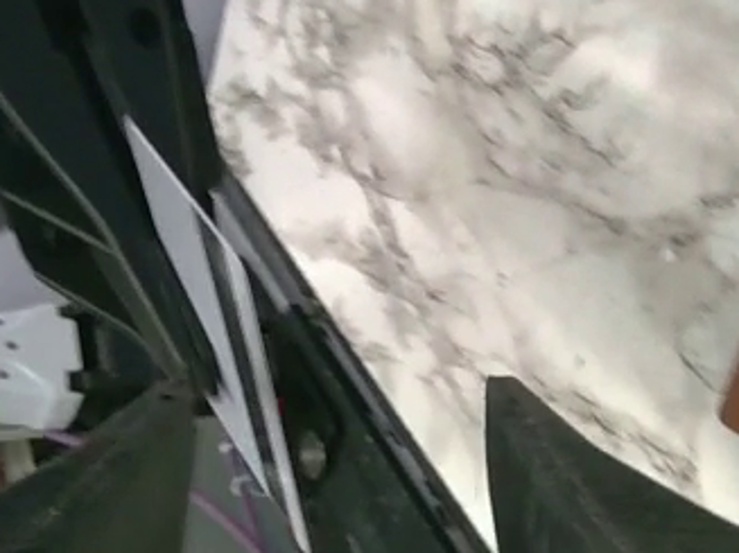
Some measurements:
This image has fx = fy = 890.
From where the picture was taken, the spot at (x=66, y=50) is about 7.7 inches away.
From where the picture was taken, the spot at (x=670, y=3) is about 12.7 inches away.
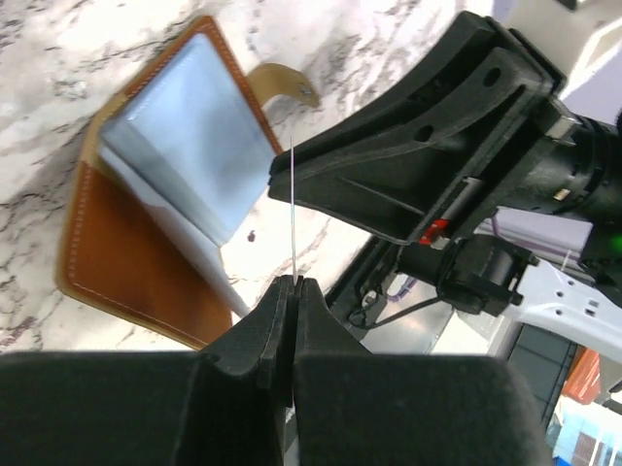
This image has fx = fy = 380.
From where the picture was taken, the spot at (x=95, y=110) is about 6.3 inches away.
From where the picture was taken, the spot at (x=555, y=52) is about 6.2 inches away.
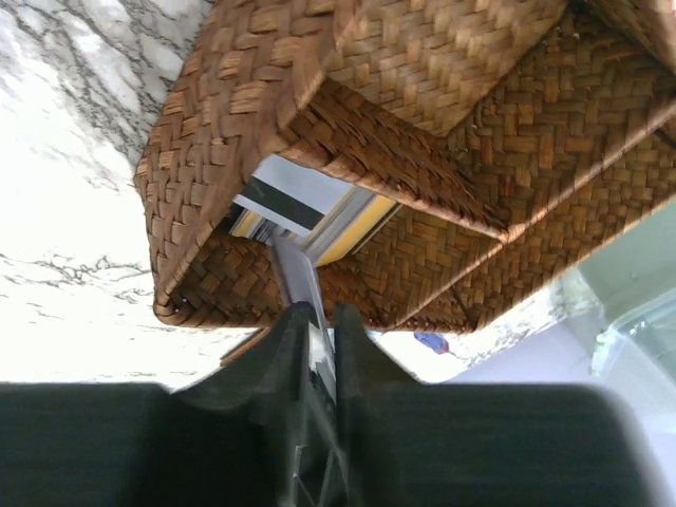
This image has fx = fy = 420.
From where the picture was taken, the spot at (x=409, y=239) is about 10.3 inches away.
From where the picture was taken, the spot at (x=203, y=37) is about 5.9 inches away.
